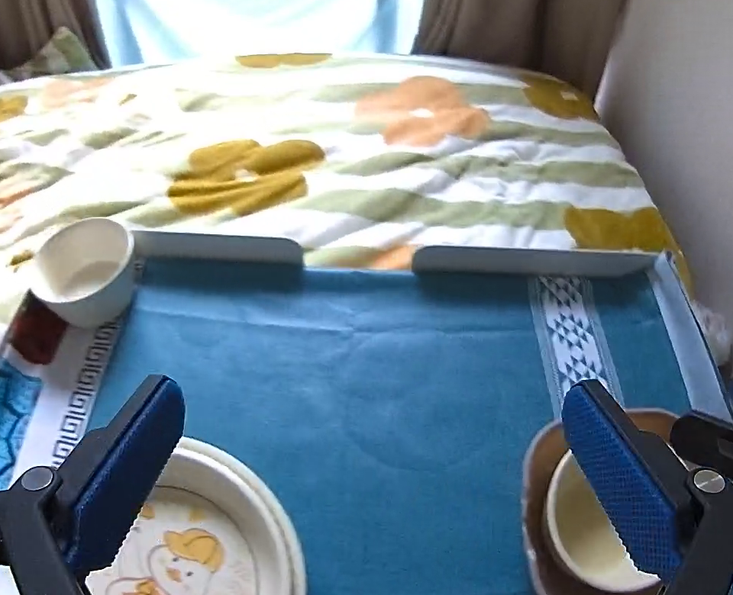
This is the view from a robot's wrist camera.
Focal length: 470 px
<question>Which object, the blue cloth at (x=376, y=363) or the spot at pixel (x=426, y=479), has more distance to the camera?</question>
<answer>The blue cloth at (x=376, y=363).</answer>
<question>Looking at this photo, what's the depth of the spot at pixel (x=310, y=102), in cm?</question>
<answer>98.2 cm.</answer>
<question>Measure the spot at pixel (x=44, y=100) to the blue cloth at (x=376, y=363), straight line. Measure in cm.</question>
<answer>122.8 cm.</answer>
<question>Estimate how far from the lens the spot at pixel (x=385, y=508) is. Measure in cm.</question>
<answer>31.3 cm.</answer>
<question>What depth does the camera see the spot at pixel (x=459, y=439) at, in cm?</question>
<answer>34.8 cm.</answer>
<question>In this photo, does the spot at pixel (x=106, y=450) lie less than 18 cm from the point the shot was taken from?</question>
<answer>Yes.</answer>
